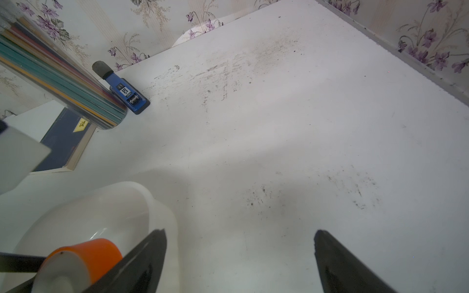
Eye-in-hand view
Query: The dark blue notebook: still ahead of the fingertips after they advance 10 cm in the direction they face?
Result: yes
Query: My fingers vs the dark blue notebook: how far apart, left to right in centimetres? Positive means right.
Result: -35.8
